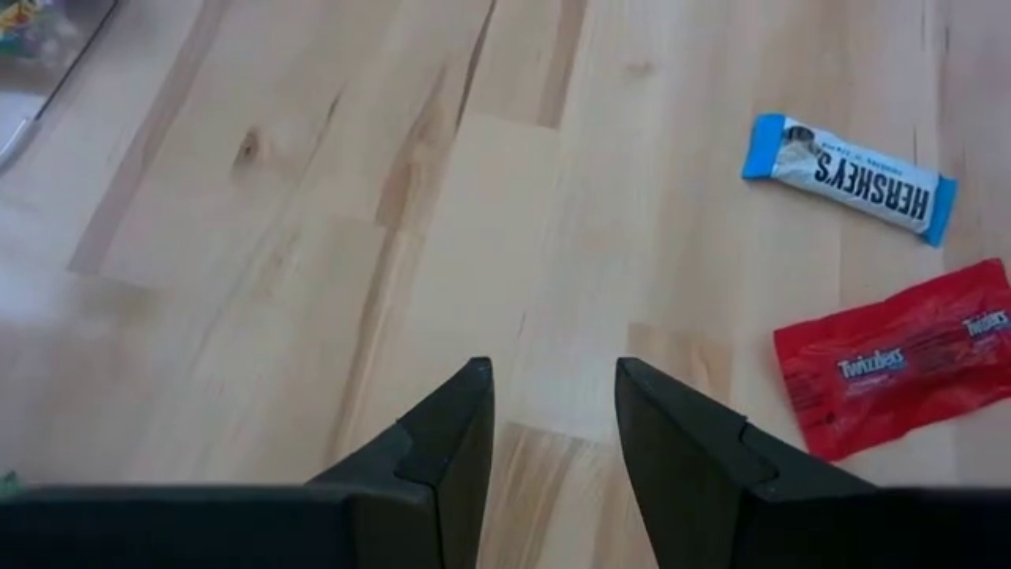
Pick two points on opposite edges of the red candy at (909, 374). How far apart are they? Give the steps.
True size ≈ 5.0 cm
Edge pixels: (885, 300), (926, 424)
Apparent size = √((926 - 885)² + (424 - 300)²) = 131 px
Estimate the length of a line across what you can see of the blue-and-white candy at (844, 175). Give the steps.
True size ≈ 9.4 cm
Edge pixels: (750, 142), (950, 214)
Apparent size = √((950 - 750)² + (214 - 142)²) = 213 px
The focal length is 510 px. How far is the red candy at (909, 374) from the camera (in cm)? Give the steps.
Depth = focal length × true size / apparent size = 510 × 5.0 / 131 = 19.5 cm
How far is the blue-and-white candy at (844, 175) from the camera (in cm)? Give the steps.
Depth = focal length × true size / apparent size = 510 × 9.4 / 213 = 22.5 cm
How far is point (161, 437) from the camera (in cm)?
18.1
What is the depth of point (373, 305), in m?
0.200
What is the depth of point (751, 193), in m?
0.226
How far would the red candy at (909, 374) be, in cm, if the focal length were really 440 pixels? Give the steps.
Depth = focal length × true size / apparent size = 440 × 5.0 / 131 = 16.8 cm
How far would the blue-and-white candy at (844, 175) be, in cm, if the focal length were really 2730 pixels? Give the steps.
Depth = focal length × true size / apparent size = 2730 × 9.4 / 213 = 120.5 cm
